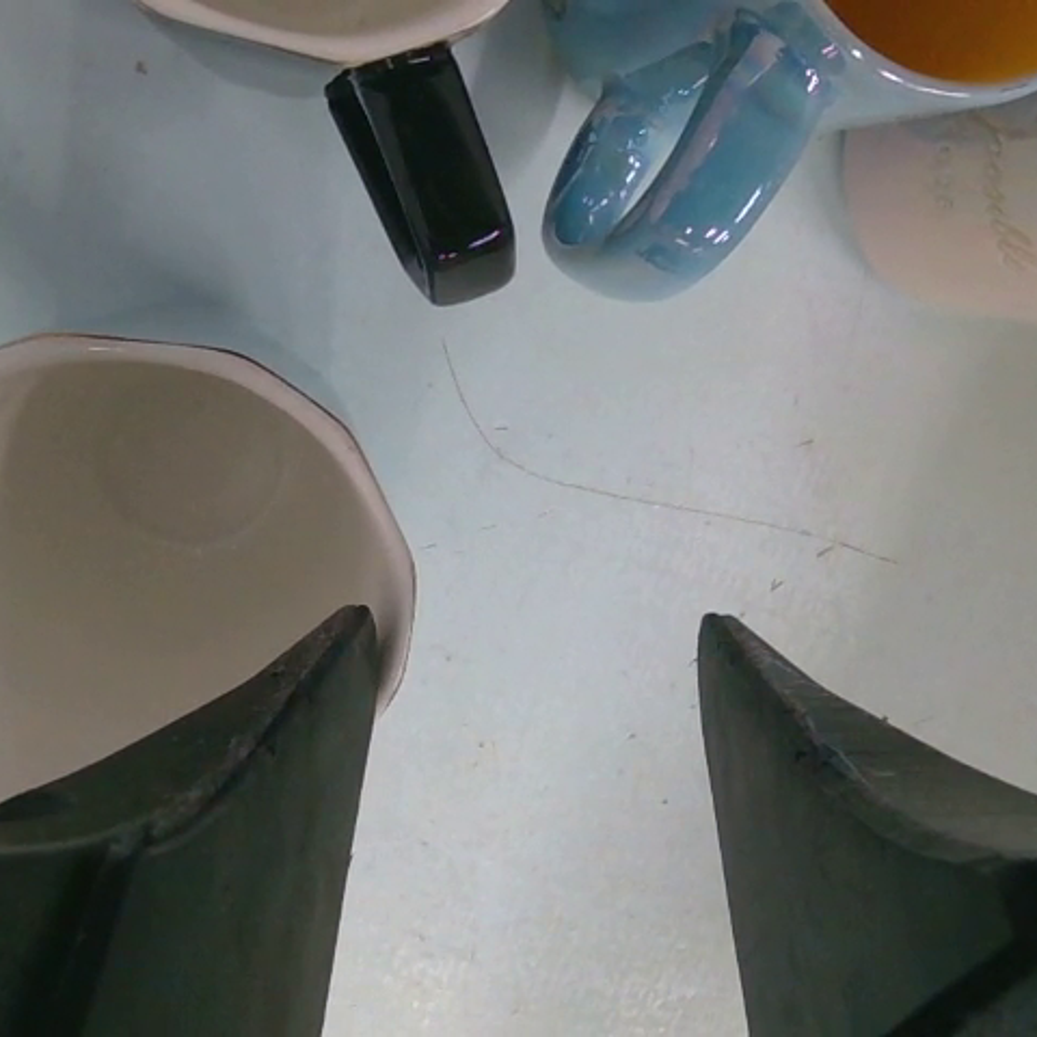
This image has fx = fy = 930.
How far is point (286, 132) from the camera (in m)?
0.220
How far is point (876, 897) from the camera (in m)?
0.068
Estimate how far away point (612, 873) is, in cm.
31.5
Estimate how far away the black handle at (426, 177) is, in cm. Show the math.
Actual size ≈ 1.9 cm
Endpoints: (373, 199), (487, 153)
Size in pixels = sqrt((487 - 373)^2 + (199 - 153)^2) = 123 px
Distance from the camera = focal length * actual size / size in pixels = 930 * 1.9 / 123 = 14.4 cm
